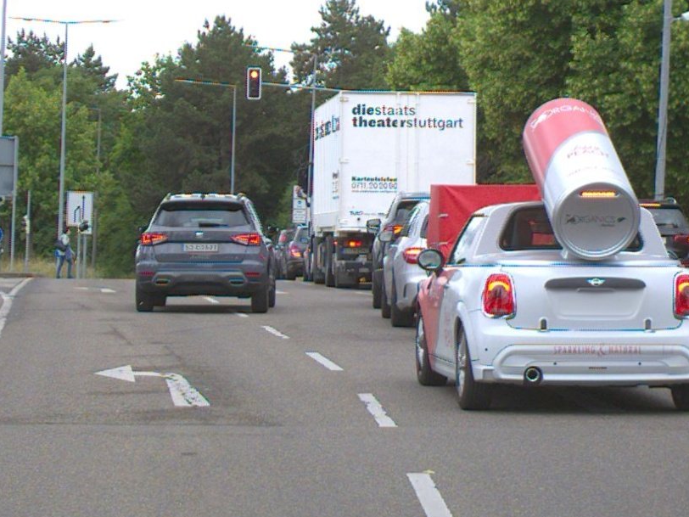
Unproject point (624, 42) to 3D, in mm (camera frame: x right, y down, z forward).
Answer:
(5990, -4597, 62146)

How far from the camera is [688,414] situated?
63.5 feet

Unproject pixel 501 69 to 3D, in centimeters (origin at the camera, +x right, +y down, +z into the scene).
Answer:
(358, -430, 6667)

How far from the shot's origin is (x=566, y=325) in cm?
1913

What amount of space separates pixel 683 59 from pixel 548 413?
42397mm

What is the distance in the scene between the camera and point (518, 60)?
66938 millimetres

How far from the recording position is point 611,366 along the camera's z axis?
1911cm

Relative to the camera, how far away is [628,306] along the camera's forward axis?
19.3 m

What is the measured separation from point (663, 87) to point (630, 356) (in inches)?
1693

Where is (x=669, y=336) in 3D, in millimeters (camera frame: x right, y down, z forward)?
(2139, 510, 19146)

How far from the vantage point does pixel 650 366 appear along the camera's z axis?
19.1 m

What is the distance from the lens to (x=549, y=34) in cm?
6499

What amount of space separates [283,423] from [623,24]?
45.8 meters

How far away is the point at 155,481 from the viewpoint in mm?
14496

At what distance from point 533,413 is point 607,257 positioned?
113cm

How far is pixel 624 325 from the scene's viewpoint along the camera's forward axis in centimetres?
1920
